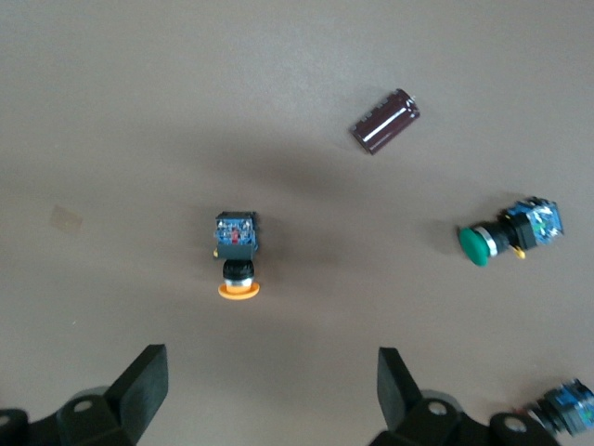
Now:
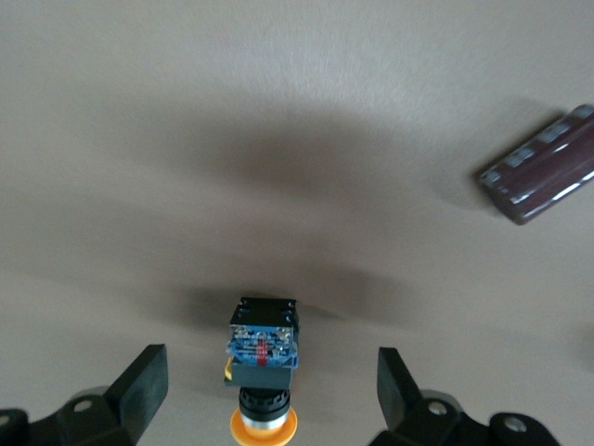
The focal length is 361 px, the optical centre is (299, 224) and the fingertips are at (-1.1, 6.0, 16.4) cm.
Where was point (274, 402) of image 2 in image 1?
[243, 269]
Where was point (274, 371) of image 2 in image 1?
[241, 248]
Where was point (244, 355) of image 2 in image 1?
[224, 238]
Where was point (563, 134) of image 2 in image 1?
[386, 103]
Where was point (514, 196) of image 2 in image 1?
[363, 137]
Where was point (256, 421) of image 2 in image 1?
[233, 280]
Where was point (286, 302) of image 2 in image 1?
[249, 212]
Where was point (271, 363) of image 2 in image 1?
[240, 242]
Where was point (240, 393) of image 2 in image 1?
[223, 267]
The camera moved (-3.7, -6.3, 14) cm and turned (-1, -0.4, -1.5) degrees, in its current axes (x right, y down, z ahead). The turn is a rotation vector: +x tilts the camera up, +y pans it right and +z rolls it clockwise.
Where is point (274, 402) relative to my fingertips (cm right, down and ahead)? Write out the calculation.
Match in image 1: (243, 269)
Lens distortion: small
With the camera's turn undone = (243, 269) rotated by (1, 0.4, 1.5) degrees = (245, 261)
Parallax in y = 261 - 402 = -141 px
Pixels from centre = 261 - 224 = 37 px
Depth = (focal length × move down - pixels from centre × move ahead) / parallax = (361 × (-6.3) - 37 × 14) / (-141) = (-2274.3 - 518) / (-141) = -2792.3 / (-141) = 19.8 cm
Right of the camera = (x - centre x) × depth / focal length = (274 - 299) × 19.8 / 361 = -1.4 cm
Down from the camera = (y - centre y) × depth / focal length = (402 - 224) × 19.8 / 361 = 9.8 cm
Offset = (right, down, depth) - fingertips = (-1.4, 9.8, 19.8) - (-1.1, 6.0, 16.4) = (-0.3, 3.8, 3.4) cm
If I closed now, would that point be between the fingertips? no
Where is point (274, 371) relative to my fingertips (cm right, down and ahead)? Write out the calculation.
Match in image 1: (241, 248)
Lens distortion: small
With the camera's turn undone = (241, 248) rotated by (1, 0.4, 1.5) degrees = (243, 240)
Parallax in y = 240 - 371 = -131 px
Pixels from centre = 240 - 224 = 16 px
Depth = (focal length × move down - pixels from centre × move ahead) / parallax = (361 × (-6.3) - 16 × 14) / (-131) = (-2274.3 - 224) / (-131) = -2498.3 / (-131) = 19.1 cm
Right of the camera = (x - centre x) × depth / focal length = (274 - 299) × 19.1 / 361 = -1.3 cm
Down from the camera = (y - centre y) × depth / focal length = (371 - 224) × 19.1 / 361 = 7.8 cm
Offset = (right, down, depth) - fingertips = (-1.3, 7.8, 19.1) - (-1.1, 6.0, 16.4) = (-0.2, 1.8, 2.7) cm
If I closed now, would that point be between the fingertips? no
